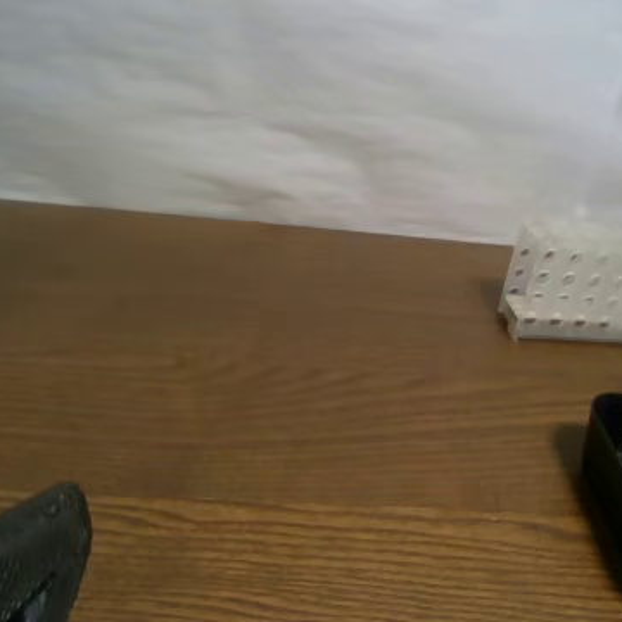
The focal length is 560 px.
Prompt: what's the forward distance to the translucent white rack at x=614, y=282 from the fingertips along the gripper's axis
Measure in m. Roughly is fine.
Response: Ignoring sideways offset, the translucent white rack is ahead of the fingertips along the approach axis by 0.35 m.

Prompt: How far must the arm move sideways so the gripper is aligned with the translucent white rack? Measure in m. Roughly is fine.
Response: Seen from the wrist camera, the translucent white rack is offset from the fingertips by 0.20 m right.

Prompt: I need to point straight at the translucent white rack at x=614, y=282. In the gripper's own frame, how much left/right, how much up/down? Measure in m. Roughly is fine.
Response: In the gripper frame, pointing the fingers straight at the translucent white rack at x=614, y=282 calls for a shift of 0.20 m right and 0.11 m down.

